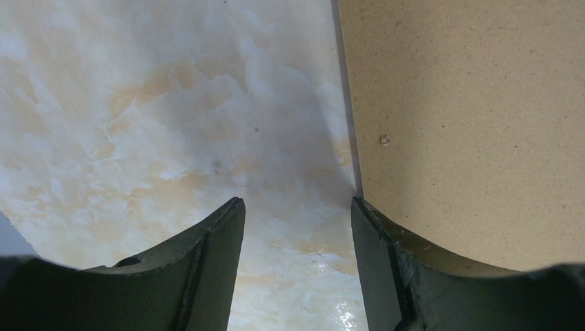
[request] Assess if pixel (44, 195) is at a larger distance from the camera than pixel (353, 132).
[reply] yes
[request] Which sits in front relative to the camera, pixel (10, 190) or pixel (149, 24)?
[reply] Between pixel (149, 24) and pixel (10, 190), the nearer to the camera turns out to be pixel (149, 24).
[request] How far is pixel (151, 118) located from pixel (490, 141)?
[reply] The Euclidean distance from pixel (151, 118) to pixel (490, 141) measures 15.5 cm.
